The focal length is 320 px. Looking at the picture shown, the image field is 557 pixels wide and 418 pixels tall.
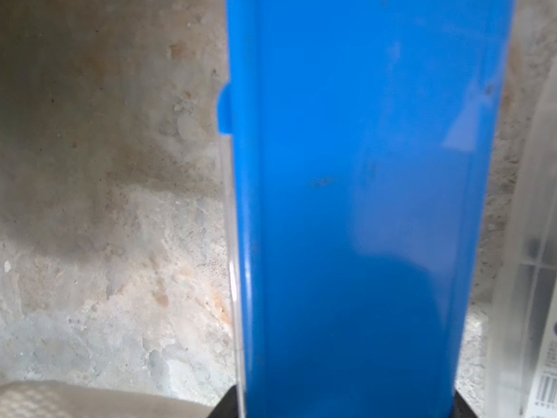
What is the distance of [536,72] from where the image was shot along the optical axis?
3.66 inches

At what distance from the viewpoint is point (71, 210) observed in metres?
0.225

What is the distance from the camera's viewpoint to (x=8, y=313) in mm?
286

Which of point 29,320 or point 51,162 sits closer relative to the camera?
point 51,162

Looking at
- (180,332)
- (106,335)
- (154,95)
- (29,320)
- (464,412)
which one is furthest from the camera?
(29,320)

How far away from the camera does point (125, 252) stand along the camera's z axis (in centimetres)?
21.0

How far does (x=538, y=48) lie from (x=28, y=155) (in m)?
0.276

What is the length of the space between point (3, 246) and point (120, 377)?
0.405 ft

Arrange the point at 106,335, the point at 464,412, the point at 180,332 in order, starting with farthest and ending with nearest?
the point at 106,335 → the point at 180,332 → the point at 464,412

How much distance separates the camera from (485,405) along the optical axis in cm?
12.2

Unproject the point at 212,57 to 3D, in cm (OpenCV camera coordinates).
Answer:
(-2.8, -6.4, 15.4)

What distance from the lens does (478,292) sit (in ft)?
0.376

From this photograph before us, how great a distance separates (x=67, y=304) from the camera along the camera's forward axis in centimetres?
24.9

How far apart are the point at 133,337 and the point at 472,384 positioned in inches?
7.81

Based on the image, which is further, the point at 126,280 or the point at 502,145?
the point at 126,280

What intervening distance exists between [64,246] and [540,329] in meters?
0.268

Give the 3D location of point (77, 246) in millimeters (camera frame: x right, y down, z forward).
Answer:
(-122, 22, 230)

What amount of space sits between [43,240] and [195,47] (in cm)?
17.0

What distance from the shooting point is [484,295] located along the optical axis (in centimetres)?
11.4

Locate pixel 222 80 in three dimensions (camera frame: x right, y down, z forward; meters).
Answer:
(-0.024, -0.055, 0.155)

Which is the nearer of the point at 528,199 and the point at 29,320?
the point at 528,199

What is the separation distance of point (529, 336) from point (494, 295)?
0.019 metres

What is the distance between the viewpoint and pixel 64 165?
0.219m
